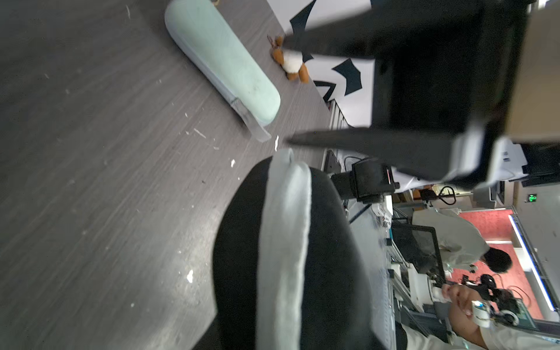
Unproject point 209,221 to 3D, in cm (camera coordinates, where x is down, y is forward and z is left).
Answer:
(5.9, 23.2, 9.0)

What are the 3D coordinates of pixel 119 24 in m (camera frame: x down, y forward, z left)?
(-0.136, 0.198, 0.169)

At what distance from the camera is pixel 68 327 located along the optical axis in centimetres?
13.6

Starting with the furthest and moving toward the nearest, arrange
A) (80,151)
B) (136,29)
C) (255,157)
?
(255,157), (136,29), (80,151)

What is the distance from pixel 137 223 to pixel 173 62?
177mm

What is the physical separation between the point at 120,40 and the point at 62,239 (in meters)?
0.177

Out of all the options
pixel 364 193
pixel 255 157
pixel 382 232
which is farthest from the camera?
pixel 382 232

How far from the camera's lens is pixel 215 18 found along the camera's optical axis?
24.8 centimetres

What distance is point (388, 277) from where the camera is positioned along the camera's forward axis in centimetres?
73.2

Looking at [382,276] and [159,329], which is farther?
[382,276]

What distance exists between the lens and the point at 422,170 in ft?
0.313

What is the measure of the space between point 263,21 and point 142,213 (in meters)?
0.418

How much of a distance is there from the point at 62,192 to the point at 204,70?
0.595 feet

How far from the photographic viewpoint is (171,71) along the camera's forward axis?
23.3 centimetres

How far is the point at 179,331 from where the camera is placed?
0.612 feet

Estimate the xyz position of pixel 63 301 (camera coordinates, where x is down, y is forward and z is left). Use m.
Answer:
(0.087, 0.136, 0.155)

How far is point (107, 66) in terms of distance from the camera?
0.604ft

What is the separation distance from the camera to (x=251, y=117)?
11.05 inches

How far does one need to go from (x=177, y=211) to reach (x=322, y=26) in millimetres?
203

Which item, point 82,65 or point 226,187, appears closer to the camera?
point 82,65

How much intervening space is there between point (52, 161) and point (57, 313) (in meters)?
0.099

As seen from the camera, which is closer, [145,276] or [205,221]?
[145,276]

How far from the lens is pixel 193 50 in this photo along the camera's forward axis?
23.4 centimetres
